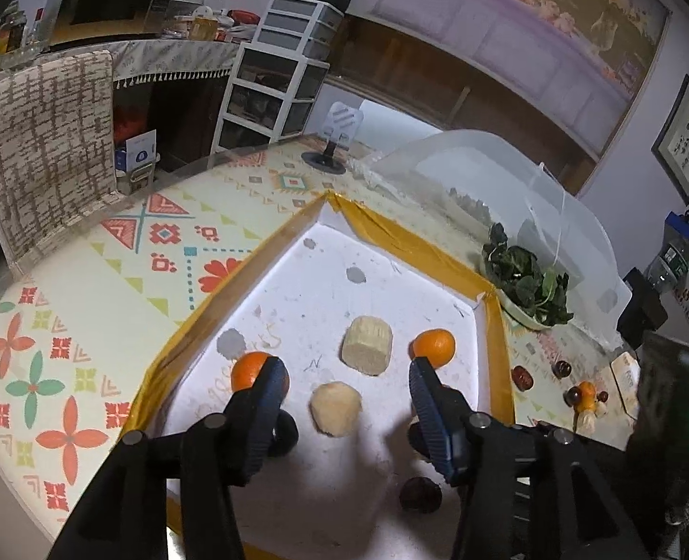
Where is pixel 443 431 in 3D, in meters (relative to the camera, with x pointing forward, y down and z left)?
(0.069, 0.041, -0.027)

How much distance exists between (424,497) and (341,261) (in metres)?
0.226

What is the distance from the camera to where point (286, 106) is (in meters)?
1.168

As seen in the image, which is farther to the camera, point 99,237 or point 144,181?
point 144,181

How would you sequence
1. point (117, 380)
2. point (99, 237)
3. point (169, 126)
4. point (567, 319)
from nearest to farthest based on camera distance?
point (117, 380)
point (99, 237)
point (567, 319)
point (169, 126)

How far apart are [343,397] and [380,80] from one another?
1.646 metres

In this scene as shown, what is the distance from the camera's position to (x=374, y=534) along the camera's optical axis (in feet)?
0.412

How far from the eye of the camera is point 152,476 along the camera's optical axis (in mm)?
53

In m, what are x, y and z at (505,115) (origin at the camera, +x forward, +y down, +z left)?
(1.166, -0.848, -0.814)

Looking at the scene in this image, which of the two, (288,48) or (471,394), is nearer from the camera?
(471,394)

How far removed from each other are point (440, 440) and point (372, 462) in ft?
0.392

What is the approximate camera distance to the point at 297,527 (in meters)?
0.117

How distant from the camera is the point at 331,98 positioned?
4.423ft

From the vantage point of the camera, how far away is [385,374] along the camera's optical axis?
0.219 meters

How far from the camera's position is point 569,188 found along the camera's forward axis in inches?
46.13

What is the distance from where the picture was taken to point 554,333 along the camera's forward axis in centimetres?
40.6

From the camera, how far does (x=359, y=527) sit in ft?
0.416

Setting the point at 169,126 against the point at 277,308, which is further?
the point at 169,126

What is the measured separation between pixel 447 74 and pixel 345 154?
1.143 m

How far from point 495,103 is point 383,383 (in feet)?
5.063

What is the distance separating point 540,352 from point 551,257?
19.9cm

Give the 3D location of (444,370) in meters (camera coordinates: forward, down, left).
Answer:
(0.245, 0.081, -0.090)

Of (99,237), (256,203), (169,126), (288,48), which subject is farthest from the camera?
(169,126)
